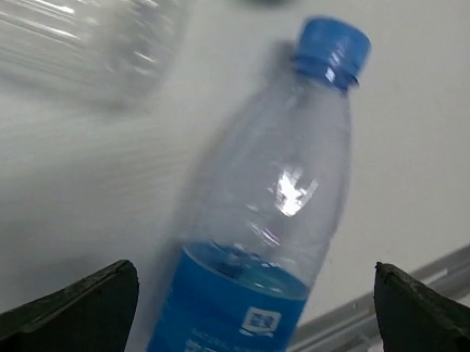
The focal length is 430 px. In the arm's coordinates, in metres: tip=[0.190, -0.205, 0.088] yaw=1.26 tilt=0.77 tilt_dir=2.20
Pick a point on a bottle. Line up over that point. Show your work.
Bottle: pixel (267, 222)
Spot straight below the gripper: (205, 234)
Offset right in the image ≈ 0.023 m
Offset up in the image ≈ 0.006 m
Image right, in the arm's axes = (cos(yaw), sin(yaw)) = (cos(1.26), sin(1.26)) = (0.306, 0.952)
Image up, in the arm's axes = (-sin(yaw), cos(yaw)) = (-0.952, 0.306)
Move = offset right × image right + offset up × image up = 0.023 × (0.306, 0.952) + 0.006 × (-0.952, 0.306) = (0.001, 0.024) m
Goal = tip + move = (0.190, -0.205) + (0.001, 0.024) = (0.191, -0.181) m
Distance to move = √(0.001² + 0.024²) = 0.024 m
Lined up already (within 0.02 m)? 0.024 ≥ 0.02, so no
